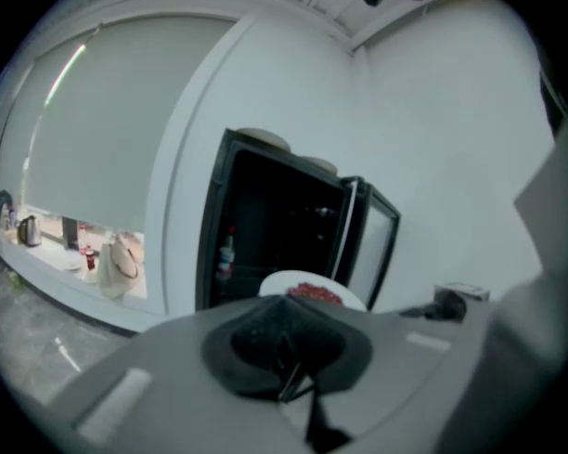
From where this photo was taken, how far away is the surface at (x=208, y=148)?
1: 52.8 centimetres
2: 156.2 centimetres
3: 90.8 centimetres
-> 1
Which one is closer up, the surface at (x=367, y=168) or the surface at (x=175, y=120)?
1: the surface at (x=175, y=120)
2: the surface at (x=367, y=168)
-> 1
What's the distance to the surface at (x=179, y=191) from the camera position?
1: 51.3 centimetres
2: 74.9 centimetres
3: 24.1 centimetres
4: 35.1 centimetres
-> 1
Estimate, in the real 3D scene, the distance from the surface at (x=382, y=276) to the surface at (x=268, y=107).
1: 211.1 centimetres
2: 100.7 centimetres
3: 48.0 centimetres
4: 442.5 centimetres
-> 2
Depth ordering question: the surface at (x=167, y=145) in front of the surface at (x=268, y=107) relative to the camera?
1: Yes
2: No
-> 1
